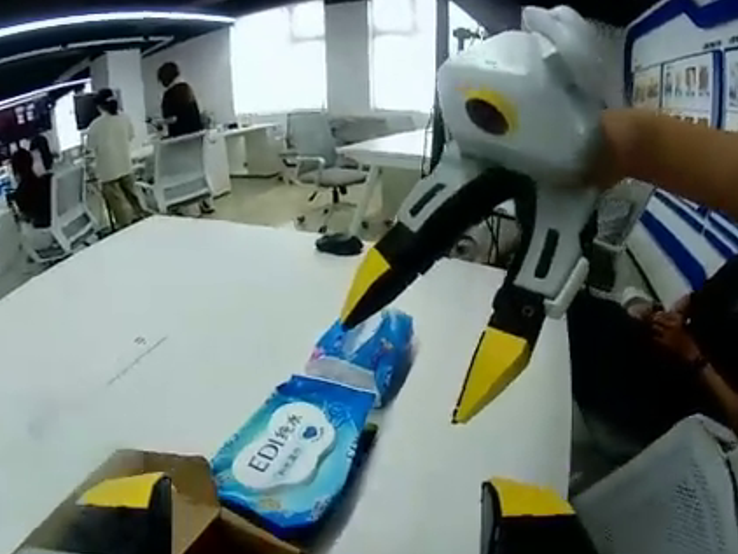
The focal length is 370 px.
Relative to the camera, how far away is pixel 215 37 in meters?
4.320

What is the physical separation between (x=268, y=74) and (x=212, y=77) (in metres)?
0.983

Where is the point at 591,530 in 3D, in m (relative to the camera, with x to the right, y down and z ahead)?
(0.215, 0.221, 0.232)

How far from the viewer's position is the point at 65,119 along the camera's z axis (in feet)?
13.125

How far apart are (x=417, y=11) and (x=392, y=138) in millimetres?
2267

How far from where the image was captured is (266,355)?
18.43 inches

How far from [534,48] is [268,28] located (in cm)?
537.8

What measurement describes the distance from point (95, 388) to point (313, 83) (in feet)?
15.501

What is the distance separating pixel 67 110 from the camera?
4004 millimetres

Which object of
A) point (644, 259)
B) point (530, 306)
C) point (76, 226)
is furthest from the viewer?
point (644, 259)

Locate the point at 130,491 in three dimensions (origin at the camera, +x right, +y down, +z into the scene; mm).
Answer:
(-67, 61, 75)

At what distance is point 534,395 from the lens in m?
0.411

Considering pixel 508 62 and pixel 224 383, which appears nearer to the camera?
pixel 508 62

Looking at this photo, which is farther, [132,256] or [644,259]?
[644,259]

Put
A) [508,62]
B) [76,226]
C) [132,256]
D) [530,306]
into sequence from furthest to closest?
[76,226], [132,256], [530,306], [508,62]

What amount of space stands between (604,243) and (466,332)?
128.4cm

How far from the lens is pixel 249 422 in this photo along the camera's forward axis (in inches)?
12.71

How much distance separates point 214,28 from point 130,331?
572.3 cm

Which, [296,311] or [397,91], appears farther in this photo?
[397,91]

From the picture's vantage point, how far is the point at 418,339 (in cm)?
50.8

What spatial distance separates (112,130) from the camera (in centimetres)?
223.4

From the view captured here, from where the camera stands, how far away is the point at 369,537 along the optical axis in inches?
10.08

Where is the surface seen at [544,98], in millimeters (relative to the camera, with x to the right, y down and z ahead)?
(74, -75, 128)
